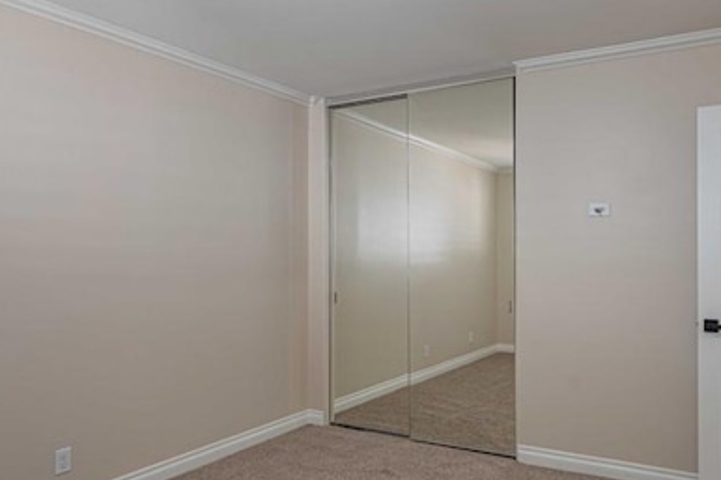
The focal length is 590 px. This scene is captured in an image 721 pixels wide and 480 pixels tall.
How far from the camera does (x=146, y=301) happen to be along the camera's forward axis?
11.7 feet

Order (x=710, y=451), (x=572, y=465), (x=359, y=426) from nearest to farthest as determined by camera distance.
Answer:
(x=710, y=451) → (x=572, y=465) → (x=359, y=426)

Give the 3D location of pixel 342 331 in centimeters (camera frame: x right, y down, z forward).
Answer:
(-12, 73, 469)

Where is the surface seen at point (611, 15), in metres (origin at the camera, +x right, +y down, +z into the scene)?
(1.28, -1.14, 2.90)

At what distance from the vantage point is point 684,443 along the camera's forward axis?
3052 mm

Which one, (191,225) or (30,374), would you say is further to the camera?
(191,225)

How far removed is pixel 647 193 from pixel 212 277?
274 centimetres

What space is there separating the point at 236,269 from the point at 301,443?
130 cm

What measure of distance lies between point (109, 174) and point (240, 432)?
1.89 m

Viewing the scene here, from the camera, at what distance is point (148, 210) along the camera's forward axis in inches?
141

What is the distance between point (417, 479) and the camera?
11.1ft

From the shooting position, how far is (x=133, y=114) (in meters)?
3.53

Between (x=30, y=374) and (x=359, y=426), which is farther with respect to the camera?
(x=359, y=426)

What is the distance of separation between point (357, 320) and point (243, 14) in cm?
246

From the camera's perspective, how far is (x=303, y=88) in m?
4.48

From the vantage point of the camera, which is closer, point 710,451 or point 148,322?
point 710,451

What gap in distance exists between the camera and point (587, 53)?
134 inches

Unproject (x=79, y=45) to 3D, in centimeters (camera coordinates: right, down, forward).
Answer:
(-142, -99, 328)

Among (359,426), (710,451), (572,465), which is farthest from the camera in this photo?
(359,426)

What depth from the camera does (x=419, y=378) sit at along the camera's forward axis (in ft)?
15.5

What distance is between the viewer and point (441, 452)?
3.84 metres

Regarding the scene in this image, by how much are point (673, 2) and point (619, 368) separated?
1.99m

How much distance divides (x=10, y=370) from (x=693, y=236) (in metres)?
3.53
